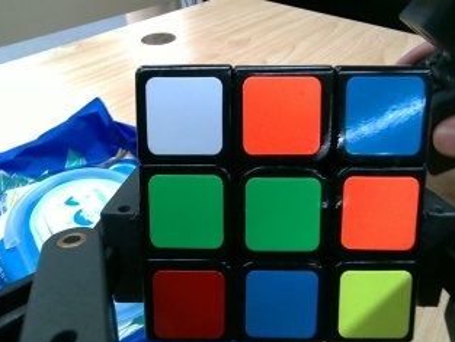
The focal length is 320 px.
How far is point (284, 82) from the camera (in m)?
0.067
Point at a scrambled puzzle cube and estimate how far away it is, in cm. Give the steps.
Pixel: (284, 147)
Endpoints: (140, 203), (420, 203)
Apparent size = 420 − 140 = 280 px
Real size ≈ 6.2 cm
Distance from the camera = focal length × real size ÷ apparent size = 320 × 6.2 ÷ 280 = 7.1 cm
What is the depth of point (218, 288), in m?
0.073
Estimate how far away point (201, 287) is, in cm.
7.3
